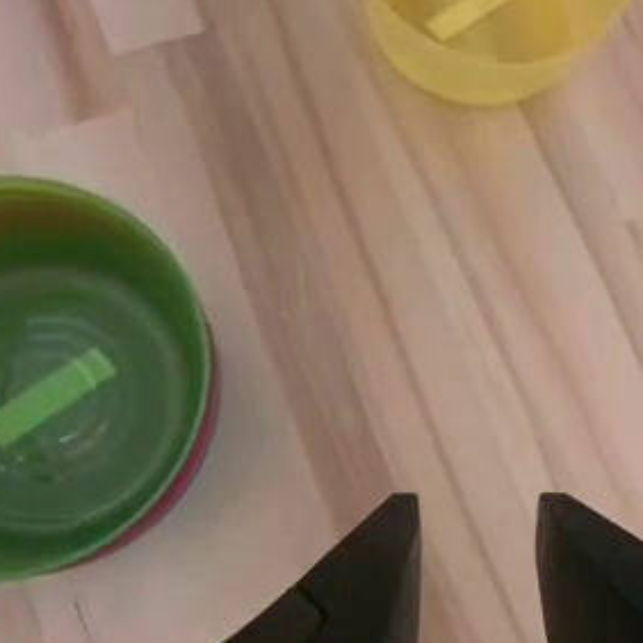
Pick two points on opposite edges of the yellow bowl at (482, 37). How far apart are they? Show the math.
Actual size ≈ 9.5 cm
Edges: (379, 42), (596, 42)
Apparent size = 596 - 379 = 217 px
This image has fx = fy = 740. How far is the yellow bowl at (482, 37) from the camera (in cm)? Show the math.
Distance from the camera = focal length × actual size / apparent size = 740 × 9.5 / 217 = 32.4 cm
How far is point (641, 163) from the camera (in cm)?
35.0
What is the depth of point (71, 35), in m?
0.317
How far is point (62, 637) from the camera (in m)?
0.269
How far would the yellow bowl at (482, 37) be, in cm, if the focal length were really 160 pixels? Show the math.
Distance from the camera = focal length × actual size / apparent size = 160 × 9.5 / 217 = 7.0 cm
